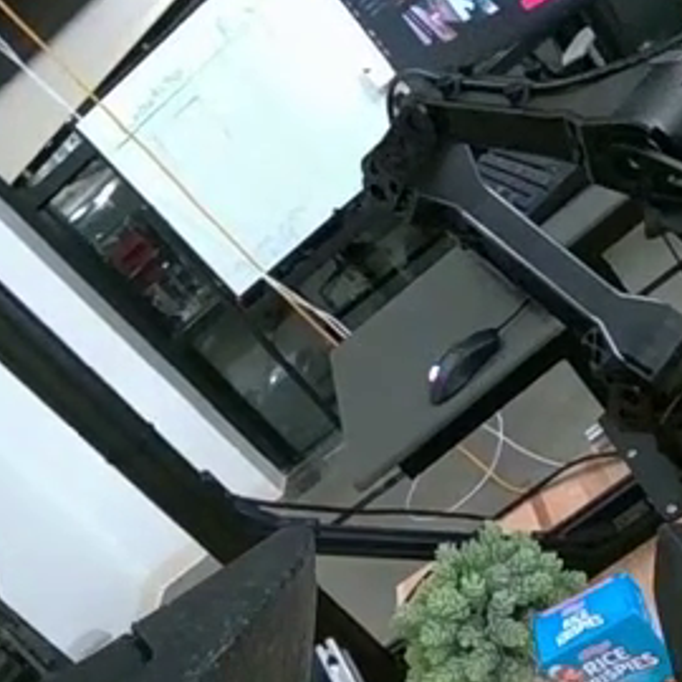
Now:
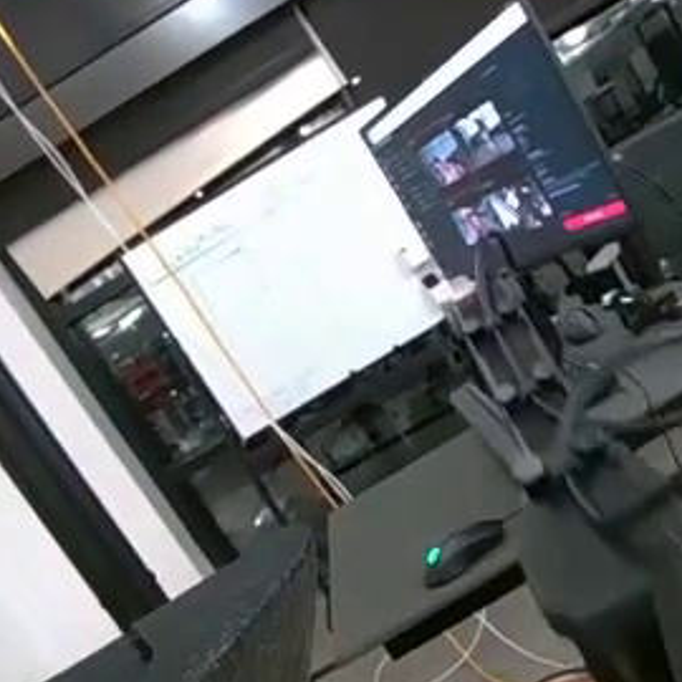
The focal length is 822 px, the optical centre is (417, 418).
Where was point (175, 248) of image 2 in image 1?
[129, 108]
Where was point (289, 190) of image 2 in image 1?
[236, 23]
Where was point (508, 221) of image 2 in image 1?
[463, 9]
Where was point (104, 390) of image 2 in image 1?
[93, 271]
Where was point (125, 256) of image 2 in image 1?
[79, 124]
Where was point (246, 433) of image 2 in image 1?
[240, 290]
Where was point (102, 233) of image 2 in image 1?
[50, 104]
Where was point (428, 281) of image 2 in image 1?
[395, 99]
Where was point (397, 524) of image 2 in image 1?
[397, 350]
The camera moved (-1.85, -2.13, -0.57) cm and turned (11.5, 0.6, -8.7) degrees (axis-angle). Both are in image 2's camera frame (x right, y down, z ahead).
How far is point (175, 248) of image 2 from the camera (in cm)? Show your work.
Same point in image 1: (129, 108)
Lens distortion: small
Without the rotation = (129, 108) rotated by (-11.5, -0.6, 8.7) degrees = (172, 247)
Parallax in x = 172 - 175 = -3 px, too small to triangulate
Depth ≈ 368.6 cm
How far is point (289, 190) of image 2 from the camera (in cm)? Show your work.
Same point in image 1: (236, 23)
Lens distortion: small
Without the rotation = (236, 23) rotated by (-11.5, -0.6, 8.7) degrees = (286, 188)
Parallax in x = 286 - 289 = -3 px, too small to triangulate
Depth ≈ 359.6 cm
